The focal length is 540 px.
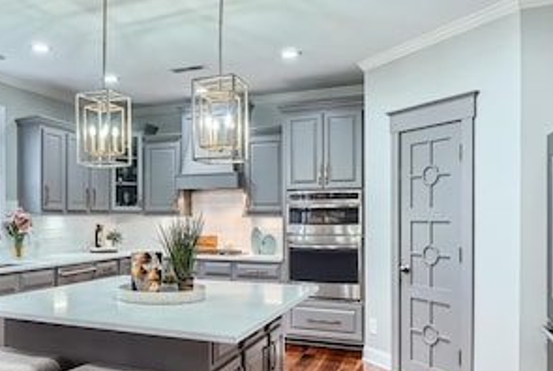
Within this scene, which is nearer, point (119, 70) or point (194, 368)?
point (194, 368)

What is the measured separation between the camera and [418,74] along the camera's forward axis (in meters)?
4.67

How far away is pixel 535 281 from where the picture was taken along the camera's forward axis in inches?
148

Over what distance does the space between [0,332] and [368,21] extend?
3720 millimetres

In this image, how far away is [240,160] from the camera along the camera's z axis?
9.28 feet

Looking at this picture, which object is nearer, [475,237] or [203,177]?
[475,237]

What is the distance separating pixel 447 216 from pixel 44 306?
306cm

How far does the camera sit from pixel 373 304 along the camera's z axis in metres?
5.03

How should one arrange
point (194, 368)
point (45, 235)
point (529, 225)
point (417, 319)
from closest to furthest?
point (194, 368), point (529, 225), point (417, 319), point (45, 235)

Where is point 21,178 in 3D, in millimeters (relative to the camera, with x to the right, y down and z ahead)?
(-2608, -71, 5180)

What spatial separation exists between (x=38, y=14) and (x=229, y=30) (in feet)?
4.58

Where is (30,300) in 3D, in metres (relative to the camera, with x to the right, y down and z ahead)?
(-1.32, 0.62, 2.68)

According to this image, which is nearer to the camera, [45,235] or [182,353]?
[182,353]

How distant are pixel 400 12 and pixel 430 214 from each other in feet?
5.04

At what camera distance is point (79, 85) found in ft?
18.3

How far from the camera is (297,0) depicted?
3.69 meters

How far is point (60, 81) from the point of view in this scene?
17.7ft

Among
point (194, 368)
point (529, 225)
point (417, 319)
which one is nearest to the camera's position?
point (194, 368)

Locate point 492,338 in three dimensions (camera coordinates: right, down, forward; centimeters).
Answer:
(142, 105, 395)

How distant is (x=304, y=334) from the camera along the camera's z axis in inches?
214

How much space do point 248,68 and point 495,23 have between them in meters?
2.13

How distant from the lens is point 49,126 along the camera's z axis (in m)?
5.27

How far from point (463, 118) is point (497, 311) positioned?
1374 mm
